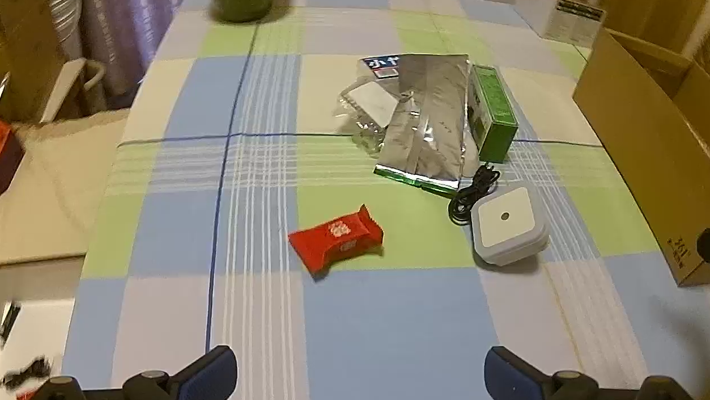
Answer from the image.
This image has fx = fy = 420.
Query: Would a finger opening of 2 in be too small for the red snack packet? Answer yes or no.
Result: No
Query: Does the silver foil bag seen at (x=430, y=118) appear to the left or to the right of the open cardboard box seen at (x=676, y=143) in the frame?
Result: Left
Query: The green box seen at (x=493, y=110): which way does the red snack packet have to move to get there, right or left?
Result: Right
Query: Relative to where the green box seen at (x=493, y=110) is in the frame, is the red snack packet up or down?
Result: Down
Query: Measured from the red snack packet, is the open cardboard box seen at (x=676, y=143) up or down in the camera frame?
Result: Up
